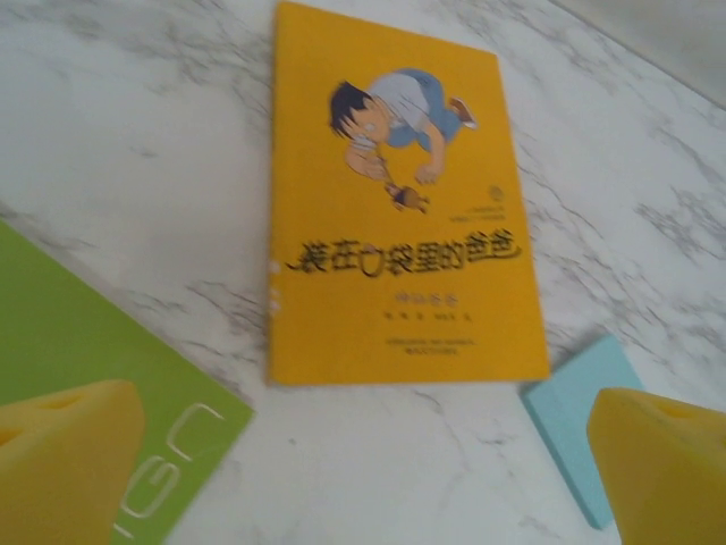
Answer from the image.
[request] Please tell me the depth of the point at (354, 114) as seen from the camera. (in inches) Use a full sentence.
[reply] The distance from the camera to the point at (354, 114) is 9.4 inches.
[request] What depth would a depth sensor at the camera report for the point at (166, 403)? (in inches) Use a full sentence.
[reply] The point at (166, 403) appears at a camera distance of 6.7 inches.
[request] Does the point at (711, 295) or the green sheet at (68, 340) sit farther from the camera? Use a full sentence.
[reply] Comparing the point at (711, 295) with the green sheet at (68, 340), the object at greater depth is the point at (711, 295).
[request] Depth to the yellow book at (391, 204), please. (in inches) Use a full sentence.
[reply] The range from the camera to the yellow book at (391, 204) is 8.9 inches.
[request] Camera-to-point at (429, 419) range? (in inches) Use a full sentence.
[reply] In this image, the depth of the point at (429, 419) is roughly 8.4 inches.
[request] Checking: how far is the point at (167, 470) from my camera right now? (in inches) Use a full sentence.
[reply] From the viewpoint of this photo, the point at (167, 470) is 6.5 inches away.
